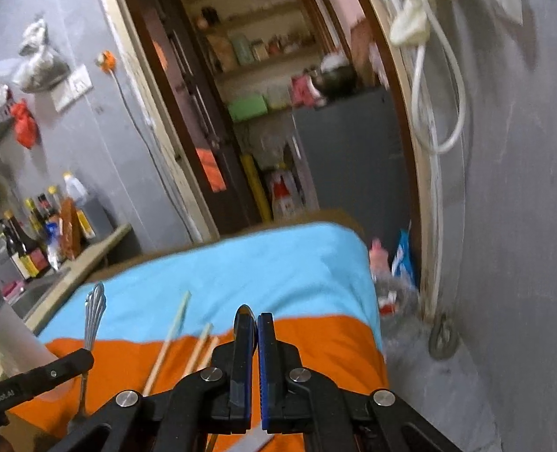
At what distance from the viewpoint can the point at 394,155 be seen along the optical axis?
105.2cm

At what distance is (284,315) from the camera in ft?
0.83

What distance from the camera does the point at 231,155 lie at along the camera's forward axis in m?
1.52

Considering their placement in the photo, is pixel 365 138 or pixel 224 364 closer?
pixel 224 364

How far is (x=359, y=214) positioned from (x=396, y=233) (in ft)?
0.73

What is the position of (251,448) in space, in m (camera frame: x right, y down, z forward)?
(-0.014, 0.149, 0.137)

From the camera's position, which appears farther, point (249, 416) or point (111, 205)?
point (111, 205)

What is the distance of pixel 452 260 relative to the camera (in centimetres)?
81.0

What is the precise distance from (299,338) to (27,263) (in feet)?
3.05

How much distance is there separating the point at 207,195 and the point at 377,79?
0.89 m

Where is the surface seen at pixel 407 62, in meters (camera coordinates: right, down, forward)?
(0.352, -0.440, 0.568)

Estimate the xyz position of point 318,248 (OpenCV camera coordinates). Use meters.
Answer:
(0.046, 0.026, 0.315)

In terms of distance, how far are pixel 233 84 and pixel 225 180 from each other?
2.746 ft

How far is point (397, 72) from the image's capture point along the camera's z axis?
0.63m

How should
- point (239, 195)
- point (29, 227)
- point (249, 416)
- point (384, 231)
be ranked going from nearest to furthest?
point (249, 416) < point (29, 227) < point (384, 231) < point (239, 195)

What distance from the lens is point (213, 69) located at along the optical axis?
1.65 metres

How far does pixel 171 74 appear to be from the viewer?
1.30 meters

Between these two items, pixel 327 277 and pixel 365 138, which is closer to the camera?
pixel 327 277

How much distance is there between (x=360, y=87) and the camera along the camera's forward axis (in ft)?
3.56

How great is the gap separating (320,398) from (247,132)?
6.411 ft

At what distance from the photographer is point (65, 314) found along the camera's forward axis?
336 millimetres

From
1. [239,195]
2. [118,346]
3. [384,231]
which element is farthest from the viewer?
[239,195]

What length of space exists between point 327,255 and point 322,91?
1.06 meters
